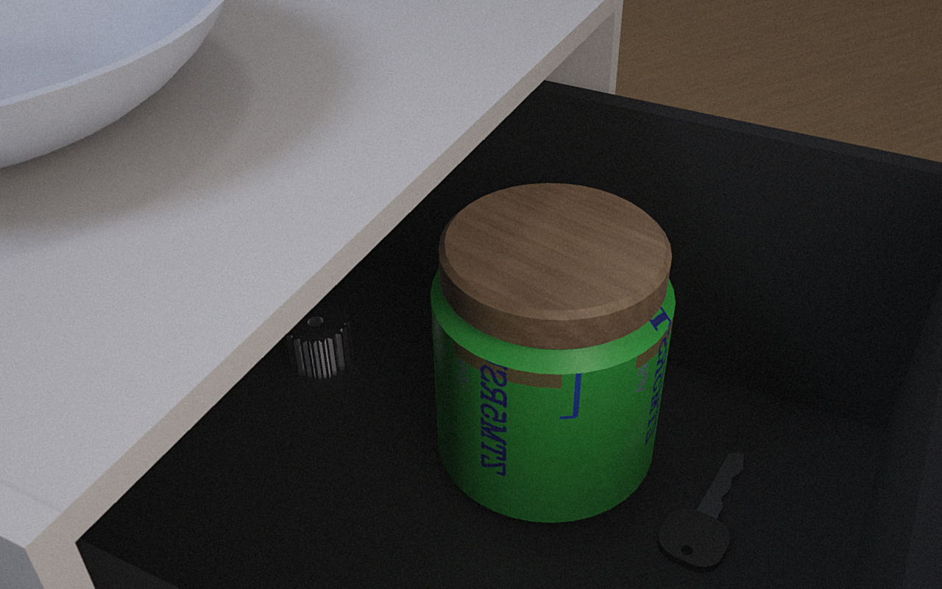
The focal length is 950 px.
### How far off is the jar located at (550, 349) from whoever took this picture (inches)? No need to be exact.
11 inches from the camera.

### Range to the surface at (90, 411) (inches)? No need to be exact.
Around 7 inches.

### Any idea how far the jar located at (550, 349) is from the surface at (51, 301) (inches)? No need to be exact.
It's about 5 inches.

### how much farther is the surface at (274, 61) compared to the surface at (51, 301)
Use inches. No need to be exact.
4 inches, approximately.

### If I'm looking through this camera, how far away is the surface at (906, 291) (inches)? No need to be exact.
That's 13 inches.

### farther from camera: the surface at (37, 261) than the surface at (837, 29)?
No

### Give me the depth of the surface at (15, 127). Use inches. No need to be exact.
8 inches from the camera.

